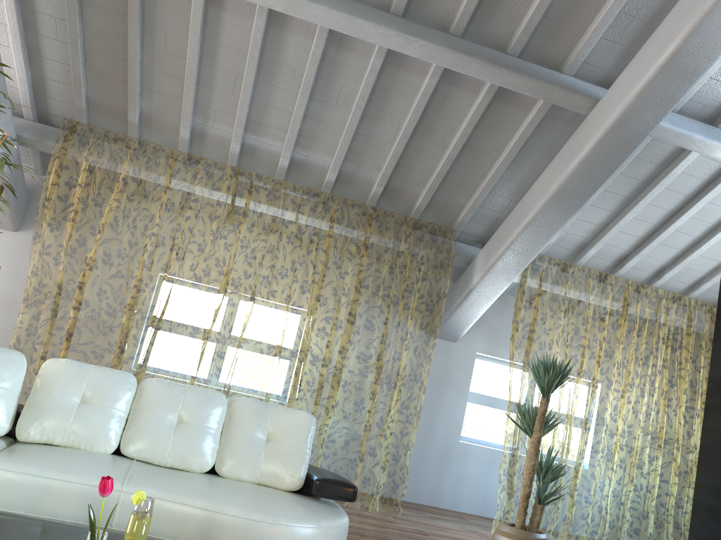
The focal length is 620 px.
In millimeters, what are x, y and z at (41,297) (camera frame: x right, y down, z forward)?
(-5478, 478, 10736)

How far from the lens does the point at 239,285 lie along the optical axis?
11.1 m

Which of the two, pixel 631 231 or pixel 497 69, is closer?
pixel 497 69

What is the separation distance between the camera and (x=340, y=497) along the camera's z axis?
315 cm

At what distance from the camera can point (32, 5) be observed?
14.6ft

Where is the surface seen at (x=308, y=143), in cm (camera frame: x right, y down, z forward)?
(-44, -107, 524)

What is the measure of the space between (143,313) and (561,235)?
7.67 m

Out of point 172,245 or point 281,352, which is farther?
point 172,245

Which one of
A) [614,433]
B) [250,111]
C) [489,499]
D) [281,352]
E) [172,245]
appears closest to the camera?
[250,111]

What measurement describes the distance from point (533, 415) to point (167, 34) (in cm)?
388

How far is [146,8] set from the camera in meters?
4.37

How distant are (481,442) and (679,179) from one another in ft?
10.6

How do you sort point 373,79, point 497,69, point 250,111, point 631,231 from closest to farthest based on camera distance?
point 497,69
point 373,79
point 250,111
point 631,231

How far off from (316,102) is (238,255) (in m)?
6.75

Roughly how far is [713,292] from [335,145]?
13.6 ft

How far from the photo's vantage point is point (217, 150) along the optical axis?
5416 mm

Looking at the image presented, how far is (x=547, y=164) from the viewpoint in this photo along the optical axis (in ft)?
16.9

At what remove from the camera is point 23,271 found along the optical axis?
5690mm

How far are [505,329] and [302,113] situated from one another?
10.7 feet

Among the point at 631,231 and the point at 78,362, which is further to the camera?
the point at 631,231

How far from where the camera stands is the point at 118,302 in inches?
428

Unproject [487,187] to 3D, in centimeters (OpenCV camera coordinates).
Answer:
(109, -71, 536)

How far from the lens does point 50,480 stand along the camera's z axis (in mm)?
2610
